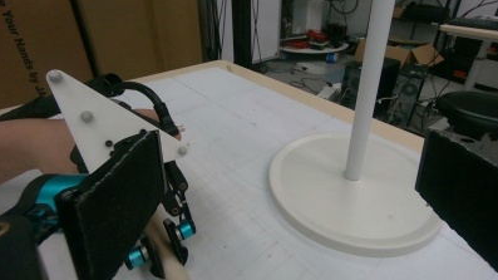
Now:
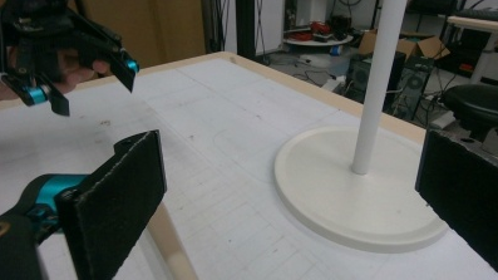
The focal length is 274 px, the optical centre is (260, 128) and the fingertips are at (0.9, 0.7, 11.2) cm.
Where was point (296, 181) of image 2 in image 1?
[290, 187]
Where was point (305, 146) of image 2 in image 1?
[299, 153]
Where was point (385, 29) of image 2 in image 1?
[373, 37]
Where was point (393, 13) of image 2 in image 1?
[380, 21]
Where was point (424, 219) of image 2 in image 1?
[415, 223]
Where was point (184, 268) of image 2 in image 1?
[179, 272]
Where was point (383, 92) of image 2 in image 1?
[373, 98]
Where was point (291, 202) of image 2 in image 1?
[285, 208]
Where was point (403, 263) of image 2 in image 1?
[394, 266]
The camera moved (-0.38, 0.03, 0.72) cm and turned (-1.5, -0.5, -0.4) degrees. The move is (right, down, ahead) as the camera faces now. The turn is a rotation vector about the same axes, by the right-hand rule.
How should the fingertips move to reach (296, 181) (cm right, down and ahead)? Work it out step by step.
In image 1: (290, 187)
Lens distortion: small
Without the rotation = (290, 187) rotated by (1.5, 0.5, 0.4) degrees = (292, 180)
Parallax in x = 292 - 296 = -4 px, too small to triangulate
Estimated depth ≈ 31.1 cm
Right of the camera = (x - centre x) · depth / focal length = (296 - 260) · 31.1 / 274 = 4.1 cm
Down from the camera = (y - centre y) · depth / focal length = (181 - 128) · 31.1 / 274 = 6.0 cm
Offset = (right, down, depth) - fingertips = (4.1, 6.0, 31.1) - (0.9, 0.7, 11.2) = (3.2, 5.3, 19.9) cm
Would closing now pinch that exact spot? no
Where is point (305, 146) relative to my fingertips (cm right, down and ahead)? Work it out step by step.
In image 1: (299, 153)
Lens distortion: small
Without the rotation = (299, 153) rotated by (1.5, 0.5, 0.4) degrees = (301, 146)
Parallax in x = 301 - 305 = -4 px, too small to triangulate
Estimated depth ≈ 37.1 cm
Right of the camera = (x - centre x) · depth / focal length = (305 - 260) · 37.1 / 274 = 6.1 cm
Down from the camera = (y - centre y) · depth / focal length = (146 - 128) · 37.1 / 274 = 2.4 cm
Offset = (right, down, depth) - fingertips = (6.1, 2.4, 37.1) - (0.9, 0.7, 11.2) = (5.2, 1.7, 25.9) cm
Would closing now pinch that exact spot? no
